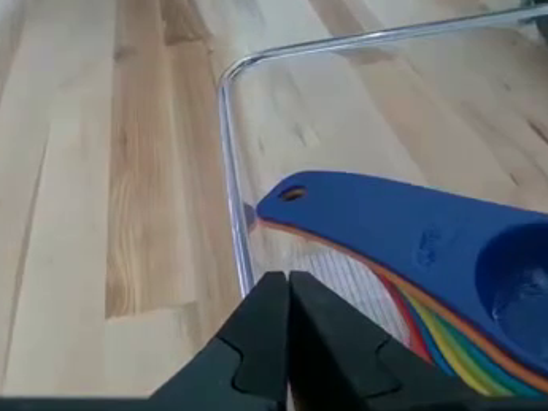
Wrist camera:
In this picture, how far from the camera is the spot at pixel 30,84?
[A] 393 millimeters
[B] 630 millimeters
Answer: A
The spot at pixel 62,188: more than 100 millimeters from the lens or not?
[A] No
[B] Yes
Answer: B
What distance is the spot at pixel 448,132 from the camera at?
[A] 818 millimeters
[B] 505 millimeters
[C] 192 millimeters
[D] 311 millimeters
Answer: D
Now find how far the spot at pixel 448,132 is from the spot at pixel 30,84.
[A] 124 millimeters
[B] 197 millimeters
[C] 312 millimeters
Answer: C
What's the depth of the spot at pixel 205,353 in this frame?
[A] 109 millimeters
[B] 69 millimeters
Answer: B
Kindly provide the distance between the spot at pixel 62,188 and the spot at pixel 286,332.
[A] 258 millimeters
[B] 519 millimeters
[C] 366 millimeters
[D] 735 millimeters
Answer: A
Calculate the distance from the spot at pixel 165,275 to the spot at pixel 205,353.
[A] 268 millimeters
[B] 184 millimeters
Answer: B
